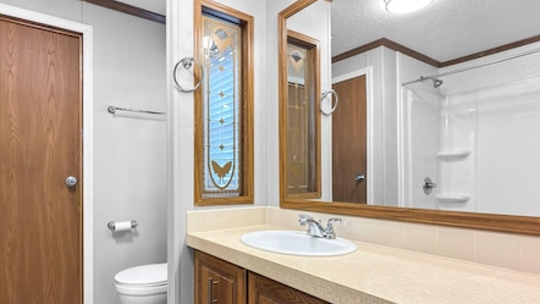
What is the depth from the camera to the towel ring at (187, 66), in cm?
165.8
